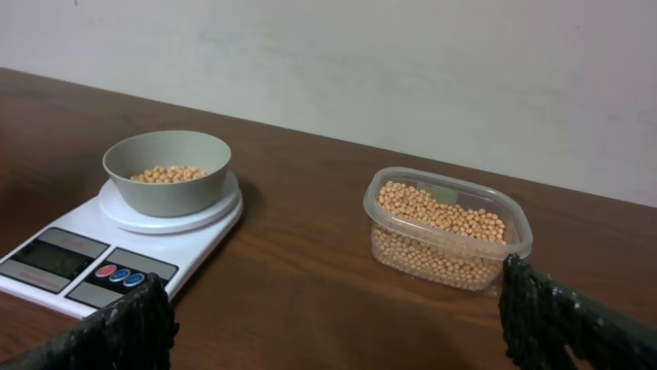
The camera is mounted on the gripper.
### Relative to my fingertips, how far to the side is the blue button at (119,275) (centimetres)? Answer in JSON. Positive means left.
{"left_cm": 17.5}

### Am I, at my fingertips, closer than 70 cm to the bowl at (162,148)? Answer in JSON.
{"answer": true}

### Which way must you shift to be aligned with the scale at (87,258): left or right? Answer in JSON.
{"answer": "left"}

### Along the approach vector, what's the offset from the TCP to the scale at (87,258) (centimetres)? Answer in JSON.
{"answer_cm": 16.3}

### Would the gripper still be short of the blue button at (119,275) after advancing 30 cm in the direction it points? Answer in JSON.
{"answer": false}

